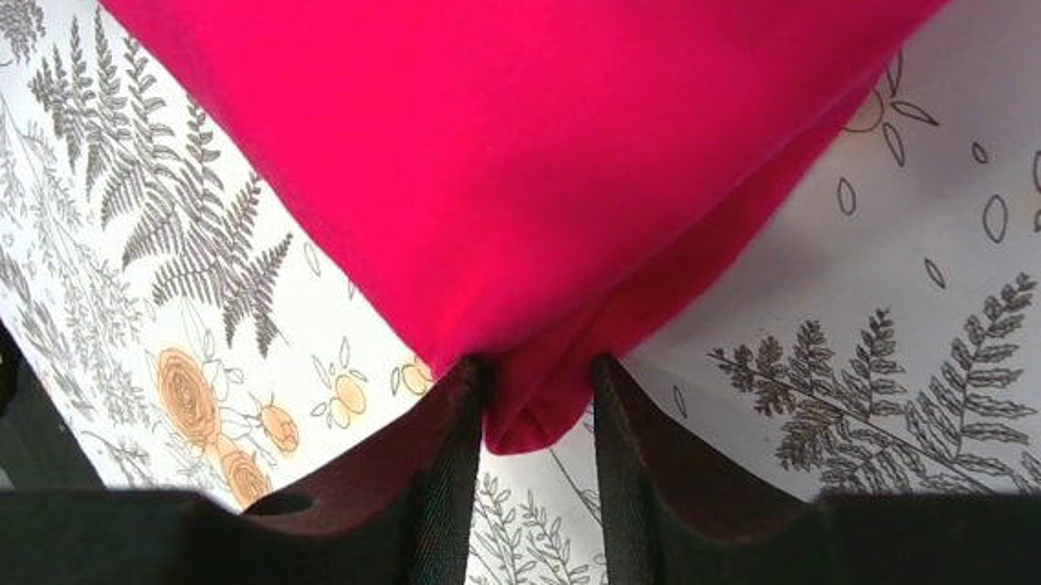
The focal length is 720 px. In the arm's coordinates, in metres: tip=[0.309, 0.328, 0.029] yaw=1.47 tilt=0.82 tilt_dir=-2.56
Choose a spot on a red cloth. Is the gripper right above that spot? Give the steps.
Red cloth: at (532, 66)
Spot straight below the gripper: (536, 368)
Error right in the picture ~ 0.000 m
Error up in the picture ~ 0.059 m
Picture right, in the arm's axes = (cos(yaw), sin(yaw)) = (cos(1.47), sin(1.47)) = (0.101, 0.995)
Picture up, in the arm's axes = (-sin(yaw), cos(yaw)) = (-0.995, 0.101)
Move = error right * picture right + error up * picture up = 0.000 * (0.101, 0.995) + 0.059 * (-0.995, 0.101) = (-0.059, 0.006) m
New position = tip + move = (0.309, 0.328) + (-0.059, 0.006) = (0.250, 0.334) m
Length of the move = sqrt((-0.059)**2 + 0.006**2) = 0.059 m
Lined up (within 0.02 m)? 0.059 >= 0.02, so no
